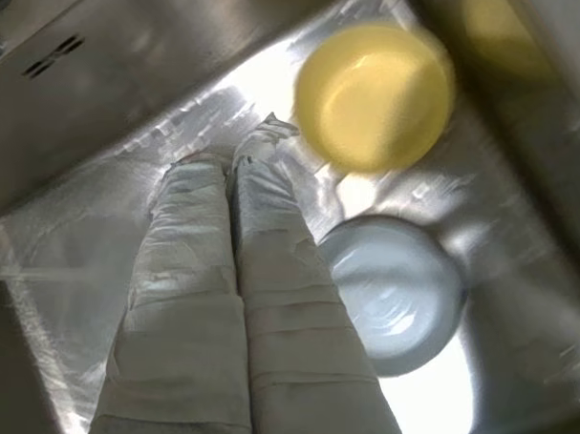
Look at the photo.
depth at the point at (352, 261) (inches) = 20.8
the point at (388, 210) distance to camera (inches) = 21.2
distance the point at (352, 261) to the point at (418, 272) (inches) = 2.0
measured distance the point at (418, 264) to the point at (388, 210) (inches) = 2.0
